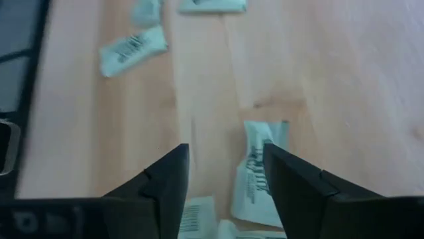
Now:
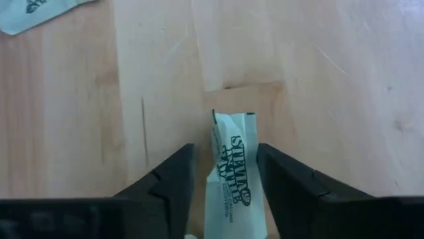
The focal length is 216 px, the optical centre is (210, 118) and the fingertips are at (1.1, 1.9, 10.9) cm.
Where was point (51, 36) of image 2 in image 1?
[133, 77]
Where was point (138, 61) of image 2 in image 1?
[191, 88]
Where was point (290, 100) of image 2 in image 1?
[310, 114]
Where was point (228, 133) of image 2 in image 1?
[259, 137]
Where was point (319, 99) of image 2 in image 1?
[336, 112]
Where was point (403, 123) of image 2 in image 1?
[418, 132]
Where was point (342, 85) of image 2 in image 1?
[356, 100]
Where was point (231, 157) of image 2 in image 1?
[261, 154]
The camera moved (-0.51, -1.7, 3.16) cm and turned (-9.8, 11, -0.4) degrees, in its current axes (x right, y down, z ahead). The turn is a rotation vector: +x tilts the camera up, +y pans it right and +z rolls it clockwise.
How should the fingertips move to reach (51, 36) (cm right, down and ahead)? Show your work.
Match in image 1: (133, 77)
Lens distortion: small, but there's too little parallax to triangulate reliably
Depth by eye ≈ 11.9 cm
Right of the camera = (x - centre x) · depth / focal length = (51 - 210) · 11.9 / 216 = -8.8 cm
Down from the camera = (y - centre y) · depth / focal length = (36 - 118) · 11.9 / 216 = -4.5 cm
Offset = (right, down, depth) - fingertips = (-8.8, -4.5, 11.9) - (1.1, 1.9, 10.9) = (-9.9, -6.4, 1.0) cm
Would the fingertips close on that exact spot? no
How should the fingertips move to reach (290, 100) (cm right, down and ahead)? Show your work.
Match in image 1: (310, 114)
Lens distortion: small
Without the rotation = (310, 114) rotated by (9.8, -11, 0.4) degrees = (265, 78)
Shift in x = 265 - 290 = -25 px
Pixels from centre = 265 - 210 = 55 px
Depth = (focal length · move right - pixels from centre · move ahead) / shift = (216 · (-0.51) - 55 · 3.16) / (-25) = (-110.16 - 173.8) / (-25) = -283.96 / (-25) = 11.4 cm
Right of the camera = (x - centre x) · depth / focal length = (290 - 210) · 11.4 / 216 = 4.2 cm
Down from the camera = (y - centre y) · depth / focal length = (100 - 118) · 11.4 / 216 = -1.0 cm
Offset = (right, down, depth) - fingertips = (4.2, -1.0, 11.4) - (1.1, 1.9, 10.9) = (3.1, -2.9, 0.5) cm
Would the fingertips close on that exact spot? no
